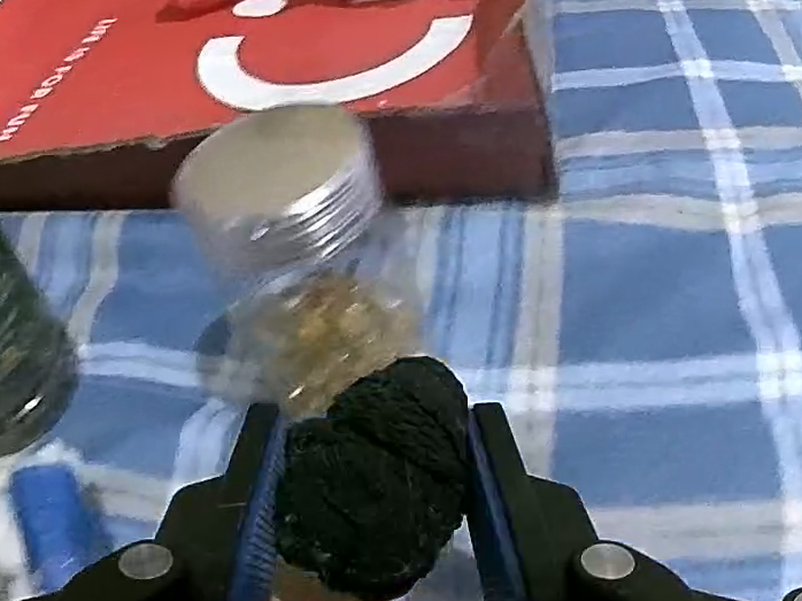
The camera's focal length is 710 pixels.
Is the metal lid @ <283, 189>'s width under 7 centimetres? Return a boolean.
True
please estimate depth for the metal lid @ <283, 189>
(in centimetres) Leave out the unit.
13.1
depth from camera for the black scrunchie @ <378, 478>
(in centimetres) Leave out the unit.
10.5
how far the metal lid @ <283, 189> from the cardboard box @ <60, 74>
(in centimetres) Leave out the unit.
31.8
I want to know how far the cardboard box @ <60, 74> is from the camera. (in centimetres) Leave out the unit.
38.6
